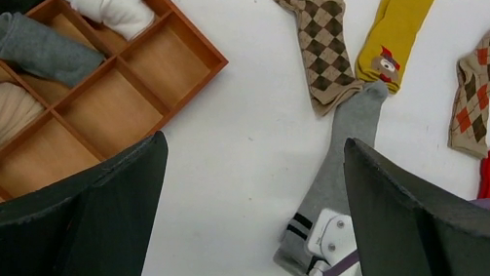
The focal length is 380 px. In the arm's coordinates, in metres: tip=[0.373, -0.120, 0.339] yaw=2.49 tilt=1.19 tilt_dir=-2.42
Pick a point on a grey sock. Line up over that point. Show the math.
Grey sock: at (49, 55)
Spot straight below the gripper: (140, 179)
Offset right in the image: about -0.104 m
Offset up in the image: about 0.113 m
Image right, in the arm's axes = (cos(yaw), sin(yaw)) = (cos(2.49), sin(2.49)) = (-0.795, 0.606)
Image up, in the arm's axes = (-sin(yaw), cos(yaw)) = (-0.606, -0.795)
Move = offset right * image right + offset up * image up = -0.104 * (-0.795, 0.606) + 0.113 * (-0.606, -0.795) = (0.014, -0.153) m
Goal = tip + move = (0.373, -0.120) + (0.014, -0.153) = (0.387, -0.273) m
Distance to move = sqrt(0.014^2 + (-0.153)^2) = 0.154 m
Lined up already (within 0.02 m)? 0.154 >= 0.02, so no
